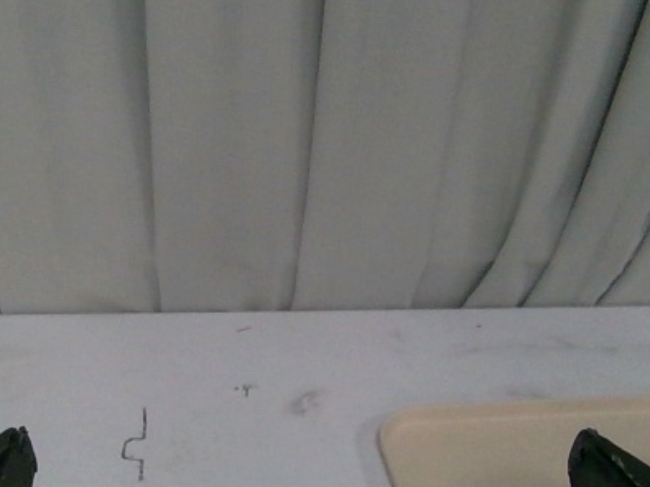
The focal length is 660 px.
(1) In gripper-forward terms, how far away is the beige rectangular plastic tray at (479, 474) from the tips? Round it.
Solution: 24 cm.
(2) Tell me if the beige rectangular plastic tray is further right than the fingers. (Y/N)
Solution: Y.
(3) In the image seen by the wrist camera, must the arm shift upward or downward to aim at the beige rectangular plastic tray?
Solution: Down.
